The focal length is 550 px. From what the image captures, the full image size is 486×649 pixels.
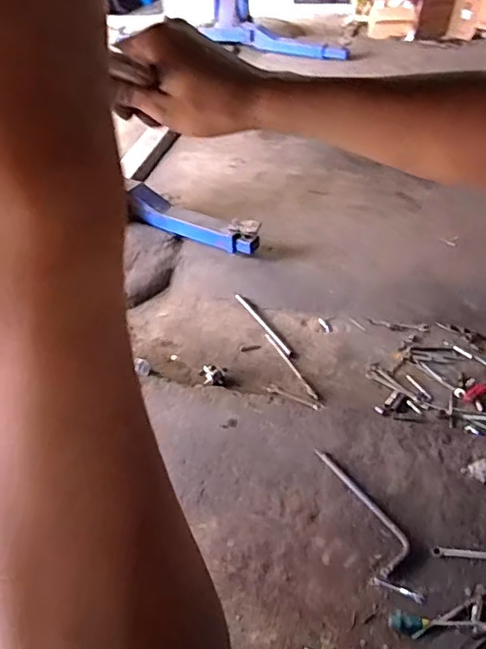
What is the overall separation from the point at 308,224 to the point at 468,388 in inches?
44.95

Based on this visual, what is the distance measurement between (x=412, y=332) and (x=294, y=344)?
1.649 ft

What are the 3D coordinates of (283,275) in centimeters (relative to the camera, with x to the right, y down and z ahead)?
(19.7, -23.4, 268.8)

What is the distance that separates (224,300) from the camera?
8.660ft

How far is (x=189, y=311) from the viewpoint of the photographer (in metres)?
2.603

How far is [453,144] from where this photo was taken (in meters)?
0.397

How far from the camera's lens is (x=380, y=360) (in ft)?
7.360

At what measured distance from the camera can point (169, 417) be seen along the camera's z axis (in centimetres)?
195.9

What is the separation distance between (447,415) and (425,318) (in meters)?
0.558

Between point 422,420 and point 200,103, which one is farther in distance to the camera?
point 422,420

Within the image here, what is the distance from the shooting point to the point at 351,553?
5.116 ft

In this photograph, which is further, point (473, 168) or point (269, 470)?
point (269, 470)

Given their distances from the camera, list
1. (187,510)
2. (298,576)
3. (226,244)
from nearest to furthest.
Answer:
(298,576)
(187,510)
(226,244)

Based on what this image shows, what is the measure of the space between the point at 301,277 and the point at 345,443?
1016 mm

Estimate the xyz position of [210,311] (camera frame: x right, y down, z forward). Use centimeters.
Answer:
(-15.1, -5.9, 259.4)

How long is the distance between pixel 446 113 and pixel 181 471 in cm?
154.3

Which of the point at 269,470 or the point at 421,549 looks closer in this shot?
the point at 421,549

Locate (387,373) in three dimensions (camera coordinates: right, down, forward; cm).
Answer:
(57.2, 19.4, 218.4)

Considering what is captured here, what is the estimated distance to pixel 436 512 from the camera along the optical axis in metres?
1.613

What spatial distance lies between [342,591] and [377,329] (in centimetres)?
120.4

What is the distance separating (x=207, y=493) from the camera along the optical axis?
5.712 feet

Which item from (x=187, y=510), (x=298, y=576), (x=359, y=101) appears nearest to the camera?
(x=359, y=101)

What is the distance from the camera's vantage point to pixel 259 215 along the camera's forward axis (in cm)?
280.3
